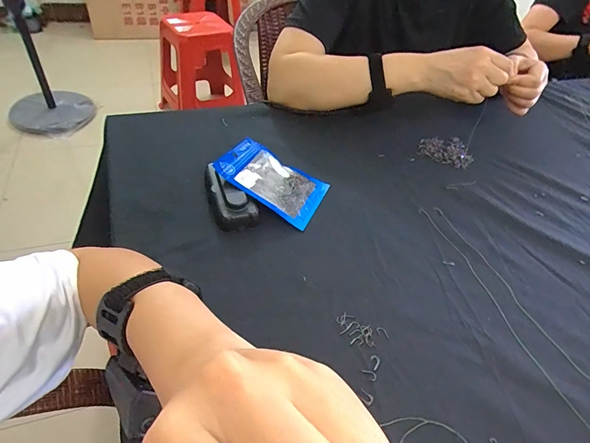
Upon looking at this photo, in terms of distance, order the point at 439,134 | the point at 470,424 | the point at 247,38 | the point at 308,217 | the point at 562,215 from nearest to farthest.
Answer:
1. the point at 470,424
2. the point at 308,217
3. the point at 562,215
4. the point at 439,134
5. the point at 247,38

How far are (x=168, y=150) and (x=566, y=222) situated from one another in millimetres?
610

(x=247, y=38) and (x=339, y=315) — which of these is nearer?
(x=339, y=315)

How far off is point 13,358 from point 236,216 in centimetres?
23.4

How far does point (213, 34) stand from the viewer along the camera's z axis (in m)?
2.09

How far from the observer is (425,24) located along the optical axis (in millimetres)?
703

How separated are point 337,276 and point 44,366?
26.3cm

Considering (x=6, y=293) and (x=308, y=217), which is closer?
(x=6, y=293)

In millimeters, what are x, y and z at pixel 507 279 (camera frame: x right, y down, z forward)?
(244, 67, 426)

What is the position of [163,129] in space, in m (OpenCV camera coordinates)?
(-0.213, -0.149, 0.598)

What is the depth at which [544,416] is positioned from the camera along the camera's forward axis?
1.038ft

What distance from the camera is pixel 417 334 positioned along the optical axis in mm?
355

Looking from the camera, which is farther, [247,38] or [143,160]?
[247,38]

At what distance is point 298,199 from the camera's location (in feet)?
1.51

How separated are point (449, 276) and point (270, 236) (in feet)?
0.67

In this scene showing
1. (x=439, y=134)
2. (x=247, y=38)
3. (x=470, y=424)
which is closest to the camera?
(x=470, y=424)

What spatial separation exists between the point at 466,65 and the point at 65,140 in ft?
6.44

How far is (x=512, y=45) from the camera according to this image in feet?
2.48

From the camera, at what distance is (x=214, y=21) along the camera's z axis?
207.3 centimetres

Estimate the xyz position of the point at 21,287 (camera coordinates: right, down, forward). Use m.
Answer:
(-0.184, 0.045, 0.249)

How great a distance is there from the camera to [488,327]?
370 mm

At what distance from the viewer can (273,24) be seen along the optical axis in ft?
3.68

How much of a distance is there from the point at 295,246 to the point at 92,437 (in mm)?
944
